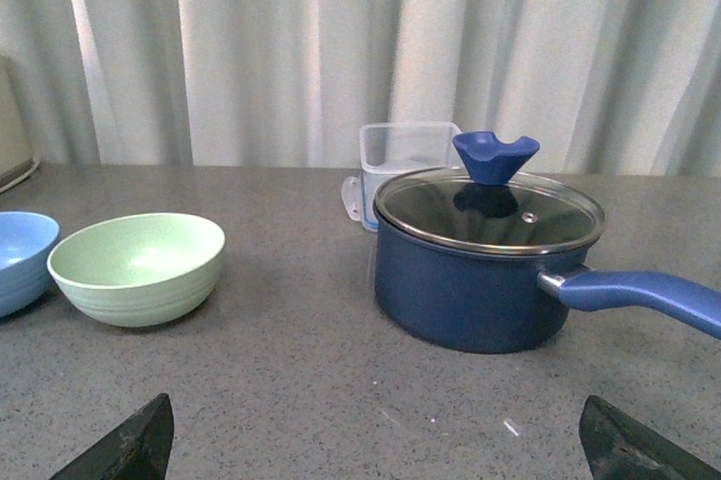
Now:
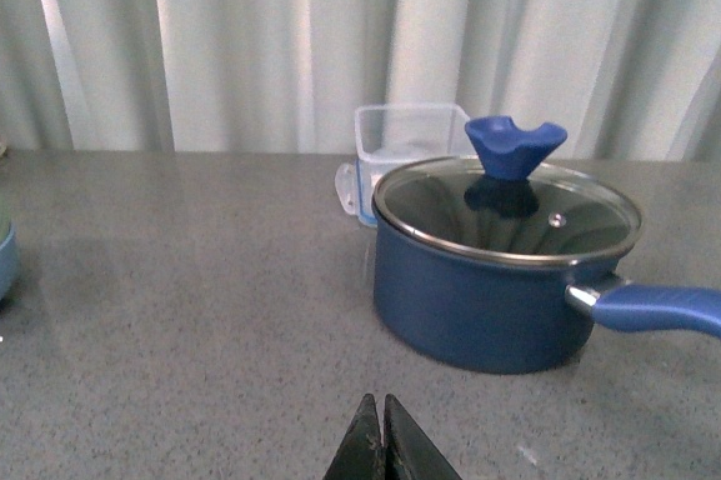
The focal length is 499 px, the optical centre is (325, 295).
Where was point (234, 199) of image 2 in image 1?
[249, 207]
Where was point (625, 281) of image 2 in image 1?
[590, 270]
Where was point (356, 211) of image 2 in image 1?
[360, 218]
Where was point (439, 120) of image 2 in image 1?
[437, 137]
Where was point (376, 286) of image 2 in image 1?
[377, 279]
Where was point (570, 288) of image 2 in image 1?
[541, 274]
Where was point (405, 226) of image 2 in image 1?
[401, 224]
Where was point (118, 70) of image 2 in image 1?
[143, 92]
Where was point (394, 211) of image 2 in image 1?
[392, 212]
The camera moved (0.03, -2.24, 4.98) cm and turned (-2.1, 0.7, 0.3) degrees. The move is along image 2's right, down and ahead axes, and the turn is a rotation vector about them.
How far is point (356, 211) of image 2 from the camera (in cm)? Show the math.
Match in image 1: (360, 218)
Lens distortion: small
Without the rotation = (360, 218) rotated by (2.1, -0.7, -0.3) degrees = (354, 199)
Parallax in y = 199 − 211 = -12 px
Pixels from centre = 199 − 295 = -96 px
Depth = (focal length × move down − pixels from centre × move ahead) ÷ parallax = (499 × (-2.24) − (-96) × 4.98) ÷ (-12) = (-1117.76 − (-478.08)) ÷ (-12) = -639.68 ÷ (-12) = 53.3 cm
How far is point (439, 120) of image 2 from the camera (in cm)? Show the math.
Match in image 1: (437, 137)
Lens distortion: small
Without the rotation = (437, 137) rotated by (2.1, -0.7, -0.3) degrees = (431, 117)
Parallax in x = 431 − 439 = -8 px, too small to triangulate
Depth by eye ≈ 67.2 cm
